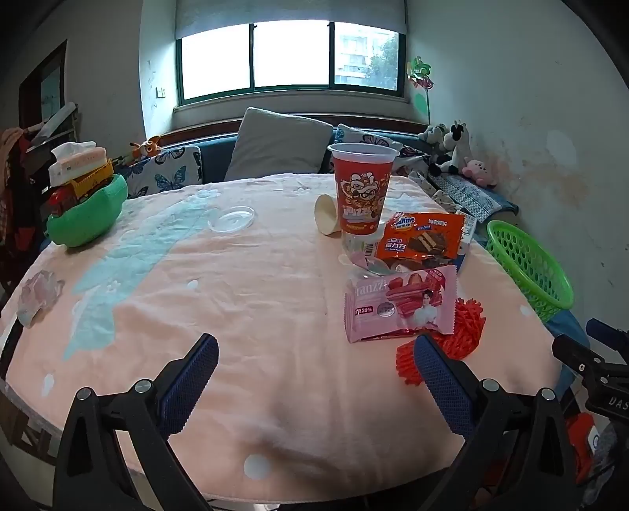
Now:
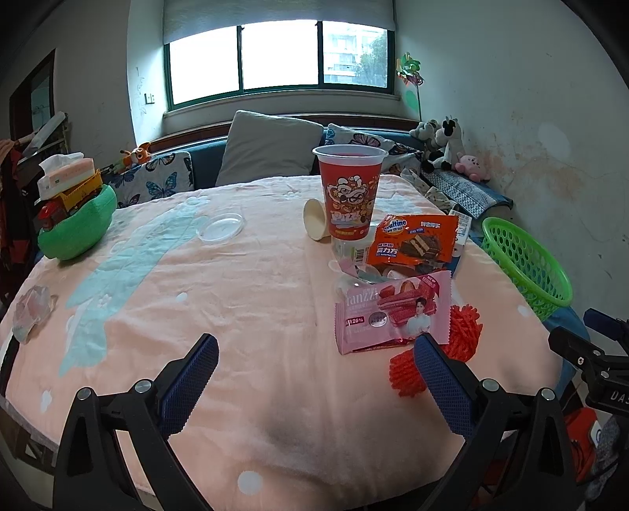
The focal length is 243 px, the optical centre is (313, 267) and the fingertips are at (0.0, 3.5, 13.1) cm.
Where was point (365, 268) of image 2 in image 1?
[374, 261]
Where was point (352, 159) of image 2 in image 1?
[366, 157]
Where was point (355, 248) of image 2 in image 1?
[364, 242]
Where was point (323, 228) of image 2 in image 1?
[333, 223]
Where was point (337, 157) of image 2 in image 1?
[351, 154]
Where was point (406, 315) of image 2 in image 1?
[413, 306]
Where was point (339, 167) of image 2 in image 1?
[353, 164]
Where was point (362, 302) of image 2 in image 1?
[372, 292]
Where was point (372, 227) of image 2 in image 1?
[381, 225]
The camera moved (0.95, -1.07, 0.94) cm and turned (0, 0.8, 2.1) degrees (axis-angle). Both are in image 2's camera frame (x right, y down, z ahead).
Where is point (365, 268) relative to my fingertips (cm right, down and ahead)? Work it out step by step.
Same point in image 1: (374, 261)
Lens distortion: small
With the camera's turn undone = (374, 261) rotated by (0, -0.8, -2.1) degrees = (370, 259)
Parallax in y = 259 − 268 = -9 px, too small to triangulate
Depth by eye ≈ 28.5 cm
Right of the camera = (x − centre x) × depth ÷ focal length = (365 − 313) × 28.5 ÷ 243 = 6.1 cm
Down from the camera = (y − centre y) × depth ÷ focal length = (268 − 267) × 28.5 ÷ 243 = 0.1 cm
Offset = (right, down, depth) − fingertips = (6.1, 0.1, 28.5) − (0.0, 3.5, 13.1) = (6.1, -3.4, 15.4) cm
Is that point where the fingertips would close? no
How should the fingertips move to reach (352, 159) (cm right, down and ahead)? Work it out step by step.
Same point in image 1: (366, 157)
Lens distortion: small
With the camera's turn undone = (366, 157) rotated by (0, -0.8, -2.1) degrees = (358, 156)
Parallax in x = 358 − 352 = 6 px, too small to triangulate
Depth by eye ≈ 23.6 cm
Right of the camera ≈ 4.1 cm
Down from the camera ≈ -11.4 cm
Offset = (right, down, depth) − fingertips = (4.1, -11.4, 23.6) − (0.0, 3.5, 13.1) = (4.1, -14.9, 10.5) cm
Is that point where the fingertips would close? no
